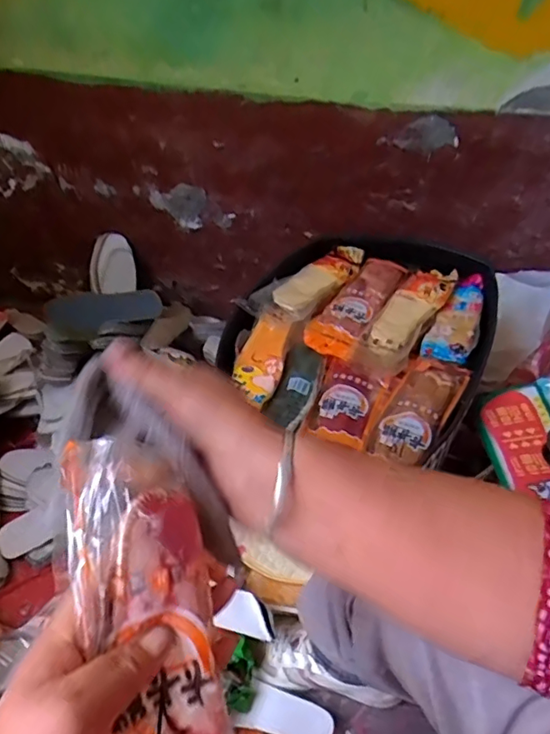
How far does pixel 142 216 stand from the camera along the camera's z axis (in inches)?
45.85

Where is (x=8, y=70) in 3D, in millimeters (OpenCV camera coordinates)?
(-462, -515, 950)

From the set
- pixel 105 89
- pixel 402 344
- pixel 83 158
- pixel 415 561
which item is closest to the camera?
pixel 415 561

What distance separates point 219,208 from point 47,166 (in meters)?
0.352

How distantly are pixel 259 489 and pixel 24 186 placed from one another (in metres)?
1.068

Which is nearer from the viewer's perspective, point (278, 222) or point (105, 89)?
point (105, 89)

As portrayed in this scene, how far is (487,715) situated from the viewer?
1.180 ft

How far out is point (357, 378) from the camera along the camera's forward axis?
766 mm

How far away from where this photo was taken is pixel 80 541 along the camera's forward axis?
0.252 metres

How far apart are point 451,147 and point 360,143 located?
0.173 m

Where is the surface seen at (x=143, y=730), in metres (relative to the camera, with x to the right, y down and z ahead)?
(-0.059, 0.163, 0.243)

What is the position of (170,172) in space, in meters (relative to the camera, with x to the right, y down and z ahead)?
(-0.211, -0.391, 1.101)

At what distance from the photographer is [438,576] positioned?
0.302 meters

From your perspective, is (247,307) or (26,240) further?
(26,240)

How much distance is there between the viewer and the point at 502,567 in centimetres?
30.2

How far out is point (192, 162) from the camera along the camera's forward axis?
1082 mm

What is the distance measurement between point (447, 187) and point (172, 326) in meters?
0.608

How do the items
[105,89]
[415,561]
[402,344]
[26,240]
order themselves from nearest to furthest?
[415,561] → [402,344] → [105,89] → [26,240]

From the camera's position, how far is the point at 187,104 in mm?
1004

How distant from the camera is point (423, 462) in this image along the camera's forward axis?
0.652 meters

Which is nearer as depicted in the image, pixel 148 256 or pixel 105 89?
pixel 105 89

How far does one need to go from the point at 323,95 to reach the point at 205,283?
18.49 inches

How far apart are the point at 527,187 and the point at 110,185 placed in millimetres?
831
